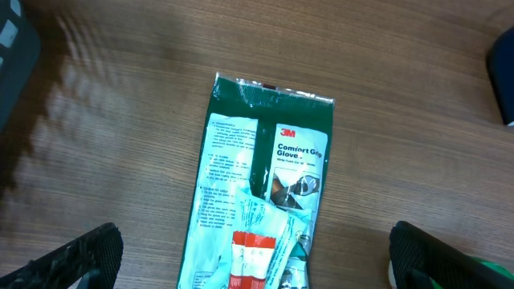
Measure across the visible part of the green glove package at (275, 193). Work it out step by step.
Real span ≈ 12.6 cm
Edge pixels: (196, 180), (319, 201)
Span in pixels = √((319 − 196)² + (201 − 180)²) = 125 px
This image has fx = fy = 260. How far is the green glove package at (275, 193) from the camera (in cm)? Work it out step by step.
Depth = focal length × real span ÷ span in pixels = 260 × 12.6 ÷ 125 = 26.2 cm
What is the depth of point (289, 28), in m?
0.314
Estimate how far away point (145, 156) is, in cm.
26.6
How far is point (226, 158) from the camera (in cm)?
26.4
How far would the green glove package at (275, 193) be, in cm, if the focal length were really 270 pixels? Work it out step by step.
Depth = focal length × real span ÷ span in pixels = 270 × 12.6 ÷ 125 = 27.2 cm
